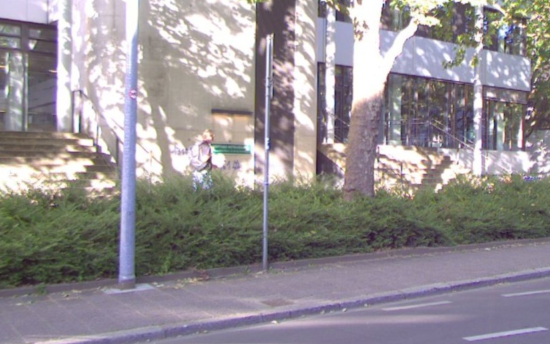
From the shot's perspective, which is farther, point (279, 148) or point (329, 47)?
point (329, 47)

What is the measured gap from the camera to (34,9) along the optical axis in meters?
20.3

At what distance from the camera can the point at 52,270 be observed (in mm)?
8088

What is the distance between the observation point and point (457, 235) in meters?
12.0

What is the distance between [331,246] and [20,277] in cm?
440

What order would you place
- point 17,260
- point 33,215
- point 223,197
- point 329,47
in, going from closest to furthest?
point 17,260 < point 33,215 < point 223,197 < point 329,47

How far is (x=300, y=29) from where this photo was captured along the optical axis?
1958 centimetres

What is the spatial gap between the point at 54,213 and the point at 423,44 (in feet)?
75.6

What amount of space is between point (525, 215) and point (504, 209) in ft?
1.88

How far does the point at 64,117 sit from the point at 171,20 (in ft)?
11.5

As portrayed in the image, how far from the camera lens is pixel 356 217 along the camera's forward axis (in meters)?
10.8

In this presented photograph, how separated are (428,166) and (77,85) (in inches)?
429

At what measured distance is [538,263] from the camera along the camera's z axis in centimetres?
1018

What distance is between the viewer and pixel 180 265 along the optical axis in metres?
8.93

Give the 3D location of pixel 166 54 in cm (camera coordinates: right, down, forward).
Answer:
(-273, -289, 1735)

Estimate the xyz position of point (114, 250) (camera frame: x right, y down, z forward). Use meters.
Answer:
(-2.00, 0.95, 8.69)

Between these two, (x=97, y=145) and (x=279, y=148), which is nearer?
(x=97, y=145)

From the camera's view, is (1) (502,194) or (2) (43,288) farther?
(1) (502,194)

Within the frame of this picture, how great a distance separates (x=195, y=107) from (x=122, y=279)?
32.7 feet

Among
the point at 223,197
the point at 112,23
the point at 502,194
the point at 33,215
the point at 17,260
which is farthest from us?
the point at 112,23

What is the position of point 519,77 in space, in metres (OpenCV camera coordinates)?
(12.62, -4.71, 32.82)

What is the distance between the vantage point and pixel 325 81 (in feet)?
70.1

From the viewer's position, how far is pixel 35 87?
22491 mm
